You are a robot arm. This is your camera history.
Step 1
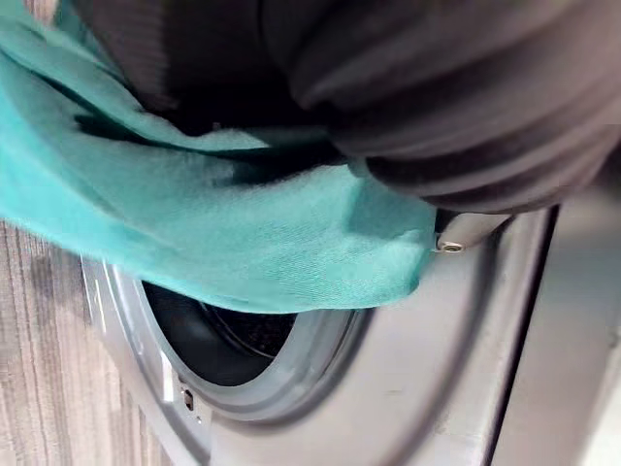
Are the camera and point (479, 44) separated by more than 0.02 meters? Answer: yep
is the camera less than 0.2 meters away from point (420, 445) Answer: yep
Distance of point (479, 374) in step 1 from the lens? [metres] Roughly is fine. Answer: 0.09
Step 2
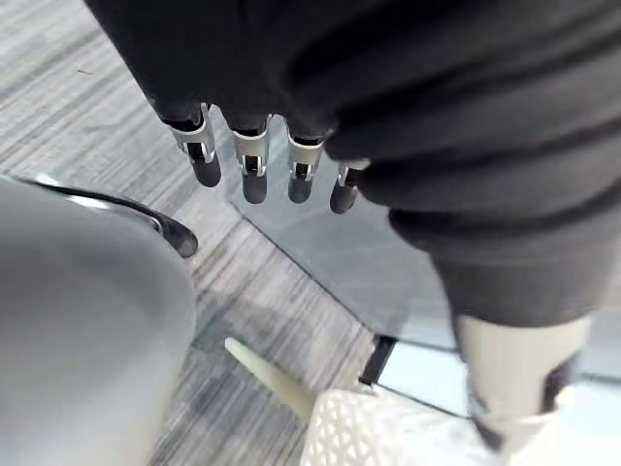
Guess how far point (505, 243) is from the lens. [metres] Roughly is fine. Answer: 0.07
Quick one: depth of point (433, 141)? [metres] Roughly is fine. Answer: 0.06
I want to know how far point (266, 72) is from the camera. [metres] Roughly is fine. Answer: 0.06
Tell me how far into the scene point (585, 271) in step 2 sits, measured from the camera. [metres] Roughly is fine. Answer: 0.08
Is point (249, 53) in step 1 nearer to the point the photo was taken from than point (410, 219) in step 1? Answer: yep
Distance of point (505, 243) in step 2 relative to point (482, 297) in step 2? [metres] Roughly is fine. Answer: 0.03
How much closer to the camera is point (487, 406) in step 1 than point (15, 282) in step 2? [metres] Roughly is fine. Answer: 0.03
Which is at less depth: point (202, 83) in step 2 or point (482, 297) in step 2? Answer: point (202, 83) in step 2
